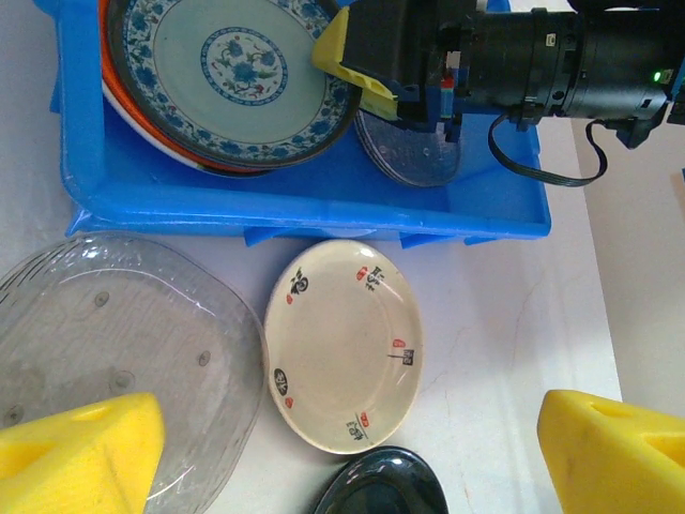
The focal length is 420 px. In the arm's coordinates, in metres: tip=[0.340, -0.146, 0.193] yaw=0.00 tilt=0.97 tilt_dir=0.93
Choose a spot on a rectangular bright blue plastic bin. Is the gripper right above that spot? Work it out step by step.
Rectangular bright blue plastic bin: at (124, 186)
Going straight down, the gripper lands at: (131, 393)
Gap right in the picture ≈ -0.036 m
Gap up in the picture ≈ 0.075 m
Picture right, in the arm's axes = (cos(yaw), sin(yaw)) = (cos(0.00), sin(0.00)) = (1.000, 0.000)
Picture up, in the arm's axes = (-sin(yaw), cos(yaw)) = (0.000, 1.000)
Move = gap right × picture right + gap up × picture up = -0.036 × (1.000, 0.000) + 0.075 × (0.000, 1.000) = (-0.036, 0.075) m
Goal = tip + move = (0.340, -0.146) + (-0.036, 0.075) = (0.304, -0.071) m
Distance to move = √((-0.036)² + 0.075²) = 0.083 m
Lined up (within 0.02 m)? 0.083 ≥ 0.02, so no
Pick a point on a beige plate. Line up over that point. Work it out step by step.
Beige plate: at (344, 320)
Going straight down, the gripper lands at: (131, 393)
Gap right in the picture ≈ 0.146 m
Gap up in the picture ≈ 0.051 m
Picture right, in the arm's axes = (cos(yaw), sin(yaw)) = (cos(0.00), sin(0.00)) = (1.000, 0.000)
Picture up, in the arm's axes = (-sin(yaw), cos(yaw)) = (0.000, 1.000)
Move = gap right × picture right + gap up × picture up = 0.146 × (1.000, 0.000) + 0.051 × (0.000, 1.000) = (0.146, 0.051) m
Goal = tip + move = (0.340, -0.146) + (0.146, 0.051) = (0.486, -0.095) m
Distance to move = √(0.146² + 0.051²) = 0.155 m
Lined up already (within 0.02 m)? 0.155 ≥ 0.02, so no
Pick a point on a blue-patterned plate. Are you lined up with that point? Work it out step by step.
Blue-patterned plate: at (219, 72)
Going straight down, the gripper lands at: (131, 393)
Gap right in the picture ≈ 0.019 m
Gap up in the picture ≈ 0.193 m
Picture right, in the arm's axes = (cos(yaw), sin(yaw)) = (cos(0.00), sin(0.00)) = (1.000, 0.000)
Picture up, in the arm's axes = (-sin(yaw), cos(yaw)) = (0.000, 1.000)
Move = gap right × picture right + gap up × picture up = 0.019 × (1.000, 0.000) + 0.193 × (0.000, 1.000) = (0.019, 0.193) m
Goal = tip + move = (0.340, -0.146) + (0.019, 0.193) = (0.359, 0.047) m
Distance to move = √(0.019² + 0.193²) = 0.194 m
Lined up (within 0.02 m)? 0.194 ≥ 0.02, so no
